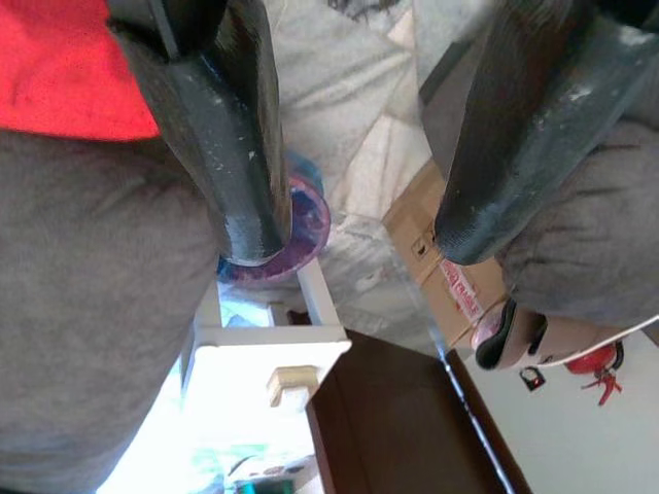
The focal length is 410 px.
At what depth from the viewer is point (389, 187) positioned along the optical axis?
111.0 cm

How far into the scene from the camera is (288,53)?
2.593ft

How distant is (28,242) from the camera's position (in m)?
0.285

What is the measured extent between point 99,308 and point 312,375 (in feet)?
2.277

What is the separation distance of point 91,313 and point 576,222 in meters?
0.552

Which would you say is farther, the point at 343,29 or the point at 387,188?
the point at 387,188

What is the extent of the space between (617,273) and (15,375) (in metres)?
0.702

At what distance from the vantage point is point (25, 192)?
0.277m

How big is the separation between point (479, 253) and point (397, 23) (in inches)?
33.34

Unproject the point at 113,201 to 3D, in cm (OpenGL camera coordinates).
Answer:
(-16.3, 3.7, -30.1)

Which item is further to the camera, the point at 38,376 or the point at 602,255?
the point at 602,255

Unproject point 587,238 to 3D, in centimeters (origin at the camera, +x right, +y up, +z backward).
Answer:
(32.7, 1.6, -51.6)

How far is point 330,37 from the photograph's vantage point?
0.790m

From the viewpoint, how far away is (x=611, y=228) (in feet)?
1.672

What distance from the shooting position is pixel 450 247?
0.326 feet

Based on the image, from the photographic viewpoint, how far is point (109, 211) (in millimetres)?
299

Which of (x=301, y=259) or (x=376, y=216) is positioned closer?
(x=301, y=259)

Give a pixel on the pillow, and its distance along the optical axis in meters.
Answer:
(58, 72), 0.265 meters
